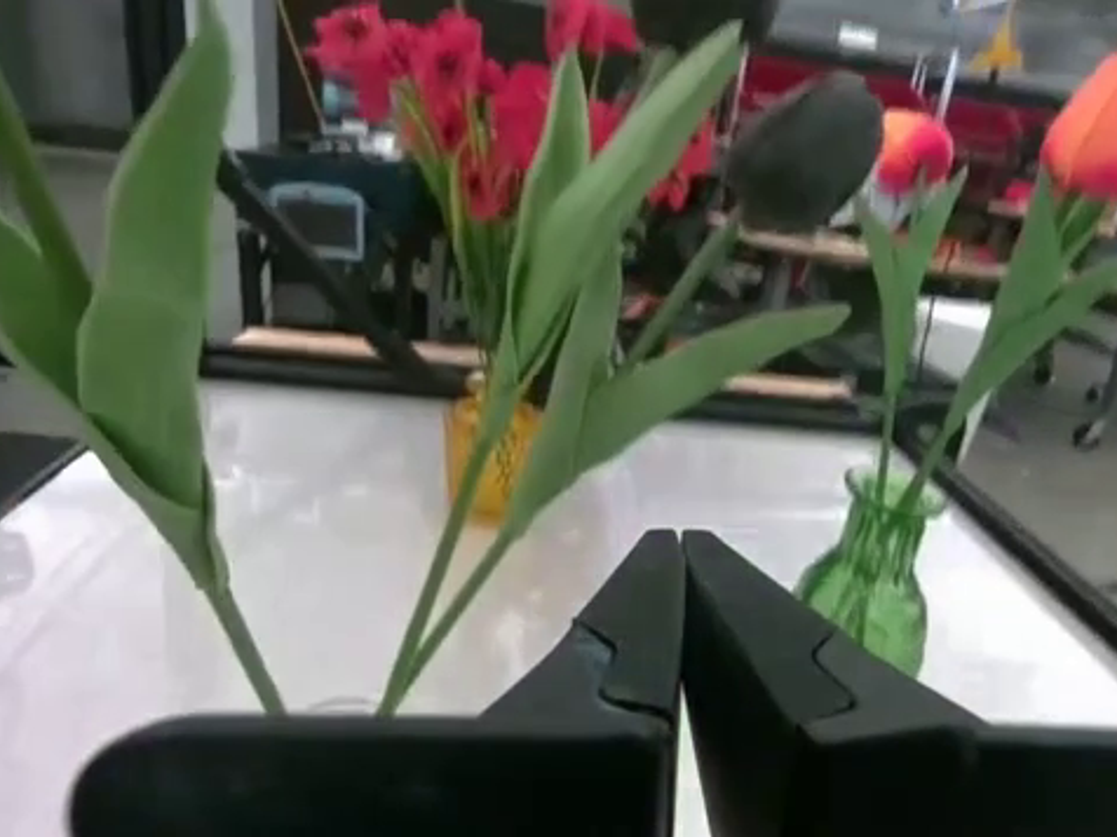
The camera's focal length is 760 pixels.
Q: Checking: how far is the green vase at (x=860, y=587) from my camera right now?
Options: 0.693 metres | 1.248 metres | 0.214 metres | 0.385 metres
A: 0.385 metres
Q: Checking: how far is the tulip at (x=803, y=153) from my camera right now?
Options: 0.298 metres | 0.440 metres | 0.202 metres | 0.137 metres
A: 0.202 metres
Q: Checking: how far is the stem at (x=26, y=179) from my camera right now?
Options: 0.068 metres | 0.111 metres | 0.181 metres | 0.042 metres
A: 0.111 metres
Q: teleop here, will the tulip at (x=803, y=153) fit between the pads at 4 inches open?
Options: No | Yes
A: Yes
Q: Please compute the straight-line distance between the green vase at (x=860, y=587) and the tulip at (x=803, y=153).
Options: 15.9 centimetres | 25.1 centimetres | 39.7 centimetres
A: 25.1 centimetres
